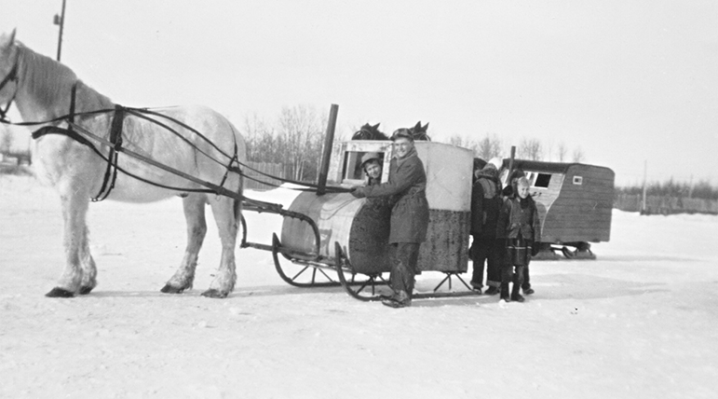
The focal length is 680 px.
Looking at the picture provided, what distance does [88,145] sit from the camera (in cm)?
674

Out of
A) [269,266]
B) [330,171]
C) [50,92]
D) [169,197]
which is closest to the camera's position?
[50,92]

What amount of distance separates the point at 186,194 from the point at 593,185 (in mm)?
12273

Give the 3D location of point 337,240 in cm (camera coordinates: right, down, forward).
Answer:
(-25, 47, 784)

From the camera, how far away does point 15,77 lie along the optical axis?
647cm

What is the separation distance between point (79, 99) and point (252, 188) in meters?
20.9

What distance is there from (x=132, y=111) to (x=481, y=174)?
4649 mm

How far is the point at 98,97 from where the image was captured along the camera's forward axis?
7.08 metres

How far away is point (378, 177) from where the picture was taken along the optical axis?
8086 millimetres

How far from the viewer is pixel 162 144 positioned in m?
7.34

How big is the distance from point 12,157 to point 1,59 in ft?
35.4

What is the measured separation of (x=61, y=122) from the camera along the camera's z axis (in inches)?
263

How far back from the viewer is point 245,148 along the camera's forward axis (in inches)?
330

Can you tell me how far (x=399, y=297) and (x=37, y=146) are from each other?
13.6ft

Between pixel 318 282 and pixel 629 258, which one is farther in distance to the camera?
pixel 629 258

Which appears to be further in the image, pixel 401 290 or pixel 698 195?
pixel 698 195

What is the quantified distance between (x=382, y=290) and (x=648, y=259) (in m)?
10.5

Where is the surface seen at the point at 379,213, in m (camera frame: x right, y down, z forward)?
(0.24, 0.17, 7.85)

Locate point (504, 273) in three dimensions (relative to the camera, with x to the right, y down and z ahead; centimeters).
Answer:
(187, 95, 876)

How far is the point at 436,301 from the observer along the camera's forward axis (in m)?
8.44

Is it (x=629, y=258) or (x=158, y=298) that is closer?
(x=158, y=298)

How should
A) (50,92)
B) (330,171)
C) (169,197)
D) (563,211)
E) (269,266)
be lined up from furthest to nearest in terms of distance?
1. (563,211)
2. (269,266)
3. (330,171)
4. (169,197)
5. (50,92)

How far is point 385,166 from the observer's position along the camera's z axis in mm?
8103
